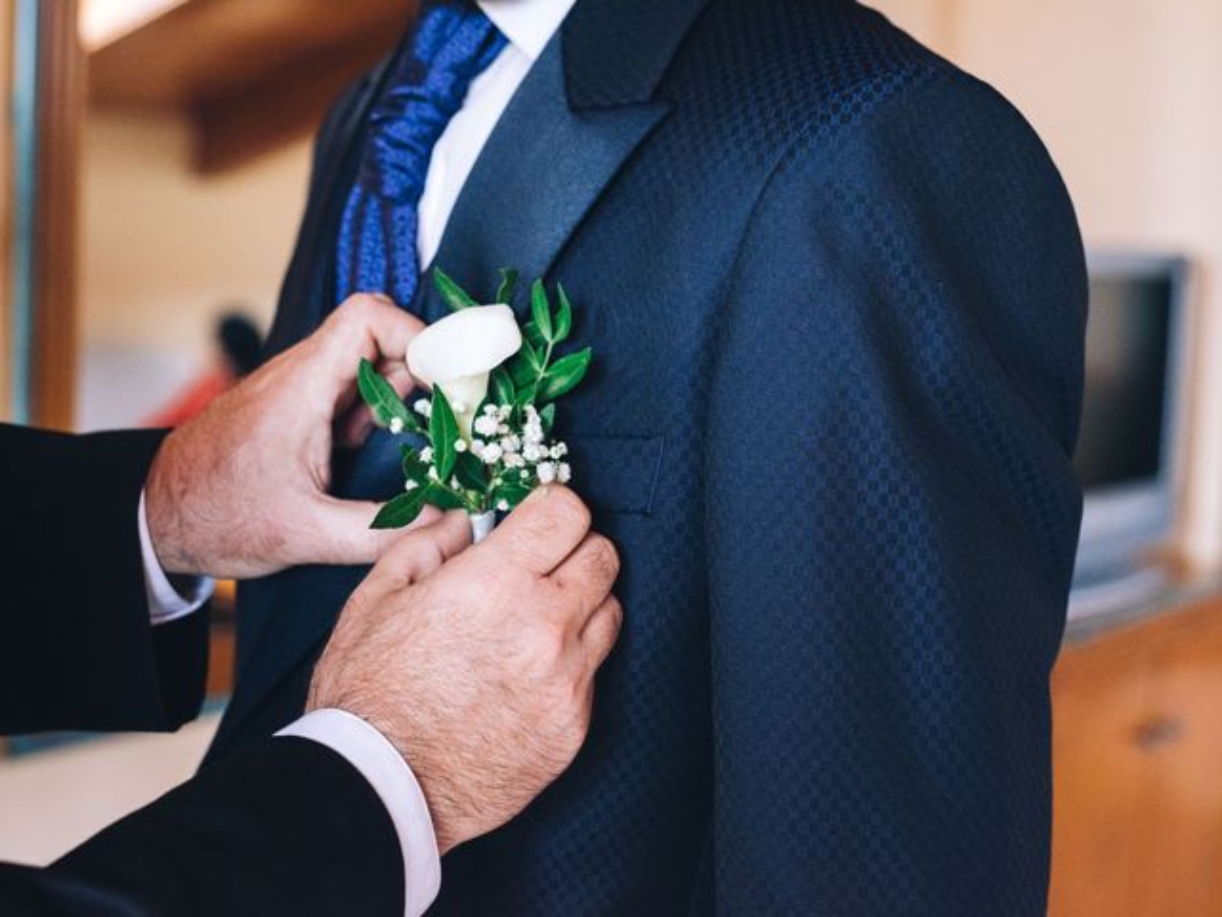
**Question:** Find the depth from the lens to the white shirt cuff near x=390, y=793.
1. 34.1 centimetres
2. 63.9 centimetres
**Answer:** 2. 63.9 centimetres

